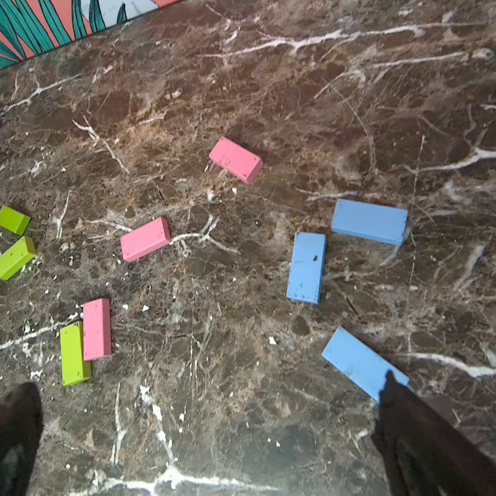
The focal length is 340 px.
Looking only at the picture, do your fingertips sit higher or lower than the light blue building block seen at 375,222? lower
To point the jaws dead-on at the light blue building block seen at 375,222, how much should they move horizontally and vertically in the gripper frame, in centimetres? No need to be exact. 15 centimetres right and 6 centimetres down
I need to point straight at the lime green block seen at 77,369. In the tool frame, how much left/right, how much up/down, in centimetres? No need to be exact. 15 centimetres left and 23 centimetres down
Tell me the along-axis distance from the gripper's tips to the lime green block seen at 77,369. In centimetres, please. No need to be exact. 20 centimetres
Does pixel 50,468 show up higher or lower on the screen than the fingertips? lower
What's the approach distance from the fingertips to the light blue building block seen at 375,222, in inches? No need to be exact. 8 inches
